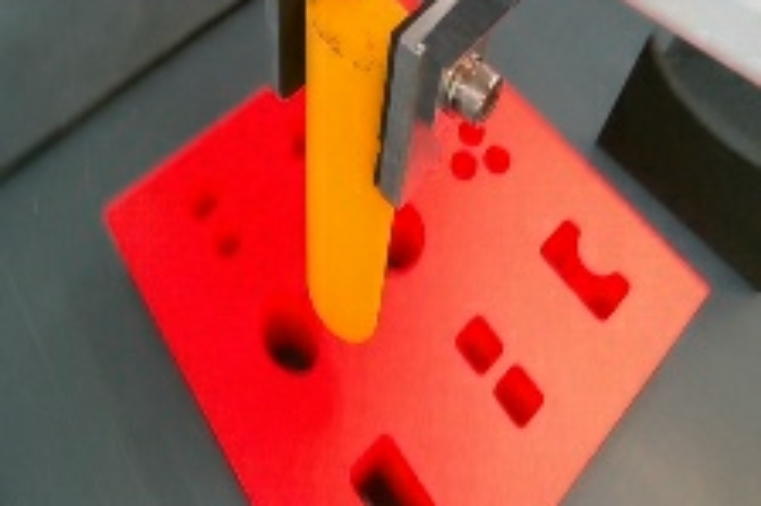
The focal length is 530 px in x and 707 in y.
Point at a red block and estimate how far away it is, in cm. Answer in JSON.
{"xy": [395, 480], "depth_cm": 26.1}
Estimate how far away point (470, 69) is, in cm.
11.1
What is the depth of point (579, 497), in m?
0.275
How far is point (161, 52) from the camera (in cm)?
40.8
